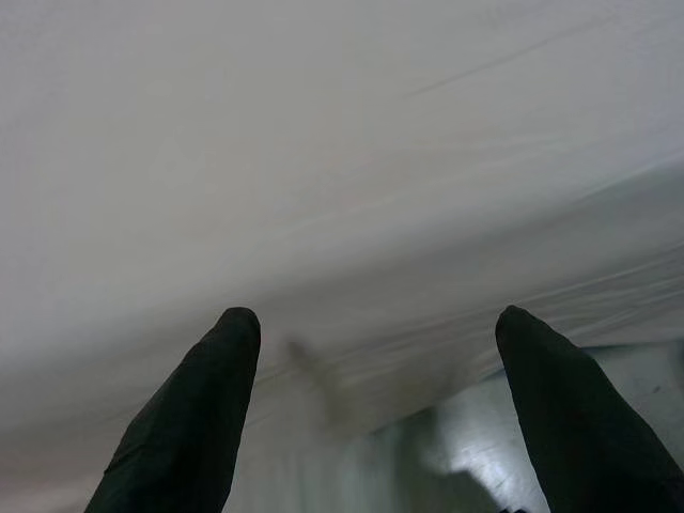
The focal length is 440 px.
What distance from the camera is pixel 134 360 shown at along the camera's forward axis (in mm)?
155

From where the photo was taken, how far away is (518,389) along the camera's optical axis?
8.9 centimetres

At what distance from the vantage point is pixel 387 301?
163mm

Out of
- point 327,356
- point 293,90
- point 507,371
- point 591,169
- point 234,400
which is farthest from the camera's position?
point 327,356

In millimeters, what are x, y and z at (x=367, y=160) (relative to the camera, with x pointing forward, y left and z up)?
(149, -8, 33)

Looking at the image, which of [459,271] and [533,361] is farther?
[459,271]

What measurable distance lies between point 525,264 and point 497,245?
0.70 inches

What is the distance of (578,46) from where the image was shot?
5.69 inches

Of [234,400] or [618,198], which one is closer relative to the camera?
[234,400]

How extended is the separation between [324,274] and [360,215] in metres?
0.024

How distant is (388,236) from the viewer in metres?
0.147

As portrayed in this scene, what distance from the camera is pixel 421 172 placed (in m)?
0.146

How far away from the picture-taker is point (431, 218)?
14.6 centimetres

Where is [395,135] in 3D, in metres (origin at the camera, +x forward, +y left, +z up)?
(0.148, -0.018, 0.042)

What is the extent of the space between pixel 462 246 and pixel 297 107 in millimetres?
77

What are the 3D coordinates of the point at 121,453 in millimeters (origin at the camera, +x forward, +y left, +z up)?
(61, 32, -28)

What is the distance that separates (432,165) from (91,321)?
0.429 feet

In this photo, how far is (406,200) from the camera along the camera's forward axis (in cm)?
14.6

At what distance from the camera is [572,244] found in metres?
0.155

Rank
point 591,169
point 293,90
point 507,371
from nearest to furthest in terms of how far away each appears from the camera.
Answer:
point 507,371 < point 591,169 < point 293,90

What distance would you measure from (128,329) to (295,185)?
0.077m

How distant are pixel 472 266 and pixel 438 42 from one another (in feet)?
0.272

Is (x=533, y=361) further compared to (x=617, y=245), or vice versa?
(x=617, y=245)
